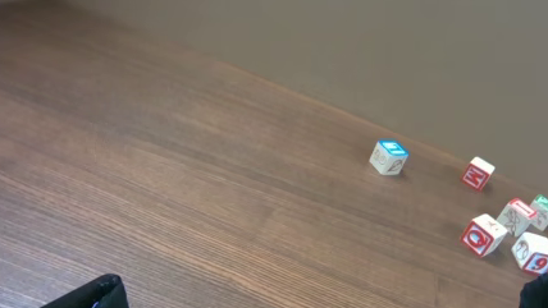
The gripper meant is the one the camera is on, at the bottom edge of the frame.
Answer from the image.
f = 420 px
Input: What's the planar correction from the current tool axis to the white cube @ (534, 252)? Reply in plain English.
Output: To center the white cube @ (534, 252) on the tool axis, the gripper moves 20.5cm to the right and 20.9cm down.
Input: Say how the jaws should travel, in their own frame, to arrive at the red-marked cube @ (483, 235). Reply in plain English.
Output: In the gripper's own frame, the offset from the fingertips to the red-marked cube @ (483, 235) is 15.3cm to the right, 19.4cm down and 27.2cm forward.
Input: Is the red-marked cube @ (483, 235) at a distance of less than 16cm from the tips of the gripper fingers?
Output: no
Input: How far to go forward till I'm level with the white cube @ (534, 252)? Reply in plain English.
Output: Along where the gripper points, the separation between its tips and the white cube @ (534, 252) is 26.3cm.
